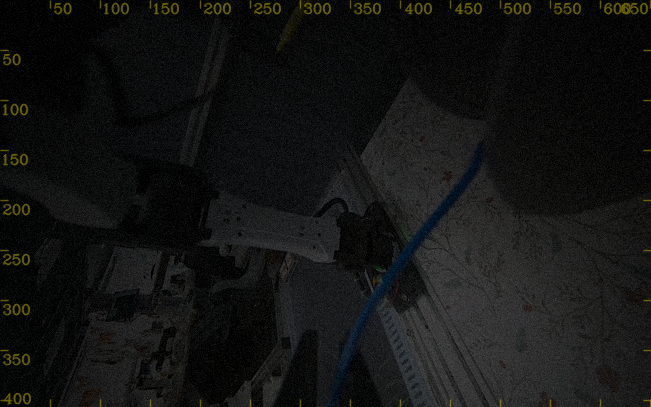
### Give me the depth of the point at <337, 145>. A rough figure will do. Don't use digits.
seventy-two centimetres

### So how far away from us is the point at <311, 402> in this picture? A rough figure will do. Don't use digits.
seven centimetres

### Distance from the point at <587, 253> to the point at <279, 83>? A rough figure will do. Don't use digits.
fifty-six centimetres

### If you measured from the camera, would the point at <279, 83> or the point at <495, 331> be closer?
the point at <495, 331>

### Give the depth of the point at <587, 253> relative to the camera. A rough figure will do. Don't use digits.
twenty-eight centimetres

